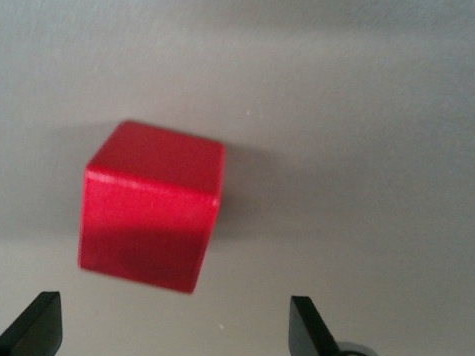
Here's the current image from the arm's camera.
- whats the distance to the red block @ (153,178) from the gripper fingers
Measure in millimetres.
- Around 62 millimetres to the red block @ (153,178).
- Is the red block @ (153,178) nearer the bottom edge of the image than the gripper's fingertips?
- No.
